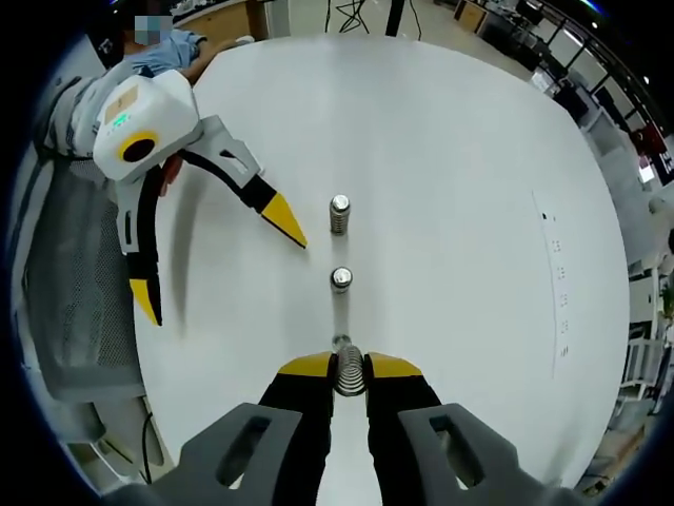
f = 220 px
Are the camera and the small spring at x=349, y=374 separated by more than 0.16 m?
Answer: Nope.
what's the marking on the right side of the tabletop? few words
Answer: thin line with small dark marks
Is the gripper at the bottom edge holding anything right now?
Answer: Yes, it has a coiled metal spring piece between its yellow fingertips.
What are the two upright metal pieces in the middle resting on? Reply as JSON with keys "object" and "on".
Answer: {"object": "two upright metal pieces", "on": "white table"}
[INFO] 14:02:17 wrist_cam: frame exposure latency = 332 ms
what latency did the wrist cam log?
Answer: The wrist cam logged an exposure latency of 332 ms.
